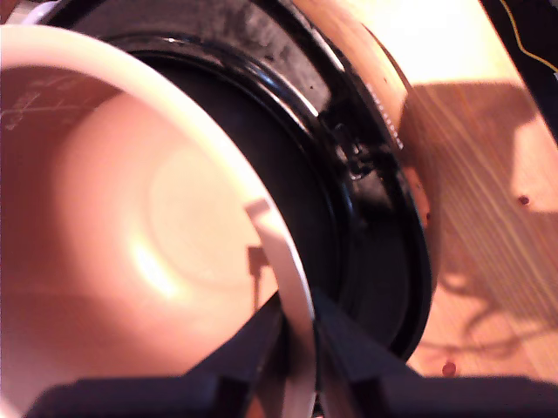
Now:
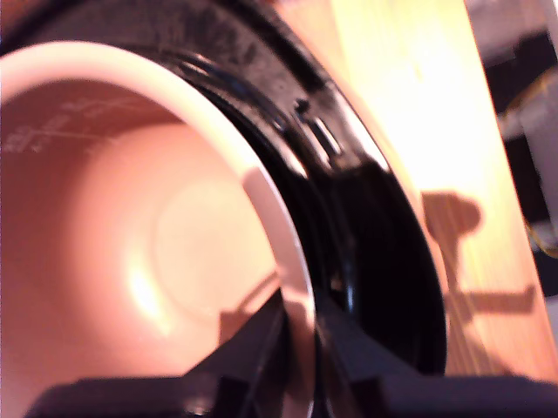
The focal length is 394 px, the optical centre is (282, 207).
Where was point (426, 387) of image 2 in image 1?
on the gripper
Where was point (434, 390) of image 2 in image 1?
on the gripper
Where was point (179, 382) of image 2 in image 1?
on the gripper
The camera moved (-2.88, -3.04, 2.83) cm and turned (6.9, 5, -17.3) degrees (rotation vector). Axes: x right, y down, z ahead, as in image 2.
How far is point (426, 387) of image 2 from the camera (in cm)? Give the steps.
In image 1: it moves with the camera, so can't triangulate
Estimated depth ~ 5.5 cm
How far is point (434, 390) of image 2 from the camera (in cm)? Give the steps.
In image 1: it moves with the camera, so can't triangulate
Estimated depth ~ 5.5 cm
